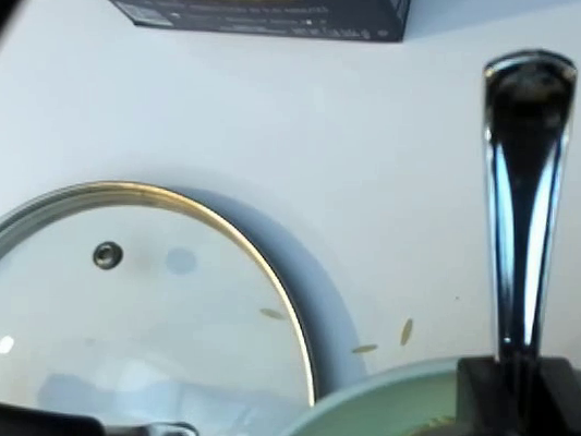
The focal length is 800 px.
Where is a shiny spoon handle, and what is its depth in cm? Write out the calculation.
Position in the image: (530, 185)
Edges: (529, 50), (529, 353)
Span in pixels = 353 − 50 = 303 px
True span ≈ 5.9 cm
Depth = focal length × true span / span in pixels = 800 × 5.9 / 303 = 15.6 cm
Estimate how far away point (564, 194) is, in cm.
25.3
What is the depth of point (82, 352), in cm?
29.2
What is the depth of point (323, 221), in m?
0.274
